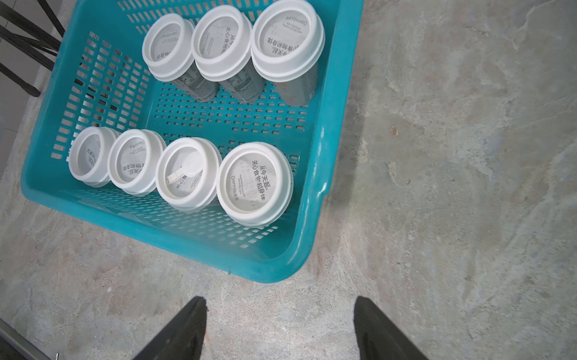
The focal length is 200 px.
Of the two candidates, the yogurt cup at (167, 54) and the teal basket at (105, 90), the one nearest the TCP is the yogurt cup.
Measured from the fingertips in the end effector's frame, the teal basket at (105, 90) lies 25.7 cm to the left, 7.6 cm up and 25.8 cm forward.
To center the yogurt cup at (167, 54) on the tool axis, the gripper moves 13.9 cm to the left and 11.5 cm up.
